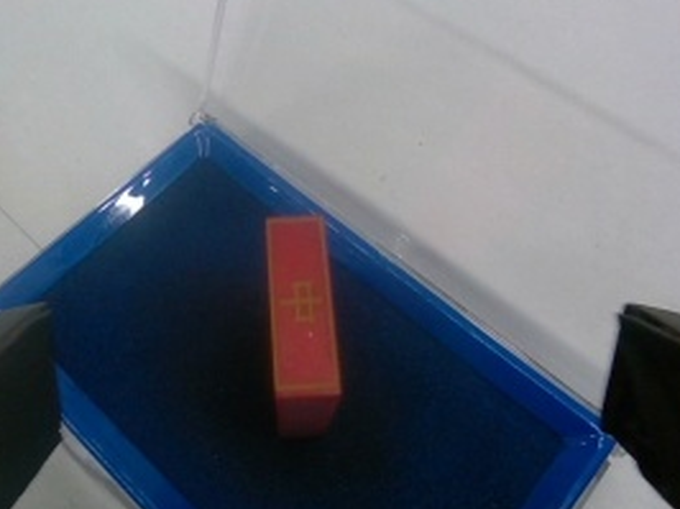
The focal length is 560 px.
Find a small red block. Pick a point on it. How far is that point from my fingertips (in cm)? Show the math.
Where the fingertips would meet: pixel (321, 320), depth ≈ 11.2 cm
Small red block: pixel (300, 264), depth ≈ 9.6 cm
Ahead = object depth - fingertip depth = 9.6 - 11.2 = -1.6 cm
Right of the fingertips ≈ -0.5 cm
Down from the fingertips ≈ -1.1 cm
Distance = √(ahead² + right² + down²) = √((-1.6)² + (-0.5)² + (-1.1)²) = 2.0 cm
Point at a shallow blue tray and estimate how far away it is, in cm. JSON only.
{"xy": [420, 502], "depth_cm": 11.9}
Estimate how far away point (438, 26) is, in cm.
19.6
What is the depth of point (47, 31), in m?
0.198
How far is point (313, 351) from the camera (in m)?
0.089
